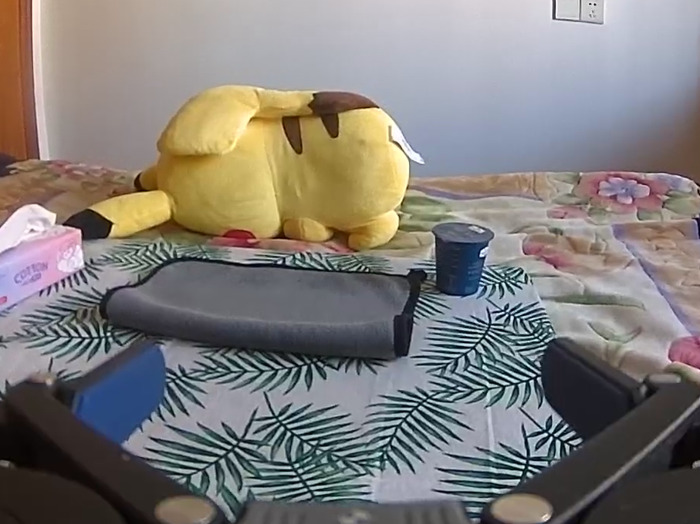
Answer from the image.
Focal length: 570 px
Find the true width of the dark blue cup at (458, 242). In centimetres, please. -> I'd estimate 5.3 centimetres.
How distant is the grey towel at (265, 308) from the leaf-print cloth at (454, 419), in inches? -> Roughly 8.6 inches.
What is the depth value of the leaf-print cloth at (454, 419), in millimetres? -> Depth: 395 millimetres.
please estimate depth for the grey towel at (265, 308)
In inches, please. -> The grey towel at (265, 308) sits about 21.1 inches away.
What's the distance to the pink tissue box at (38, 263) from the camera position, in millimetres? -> Roughly 553 millimetres.
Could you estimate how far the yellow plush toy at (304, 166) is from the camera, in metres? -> Somewhere near 0.803 metres.
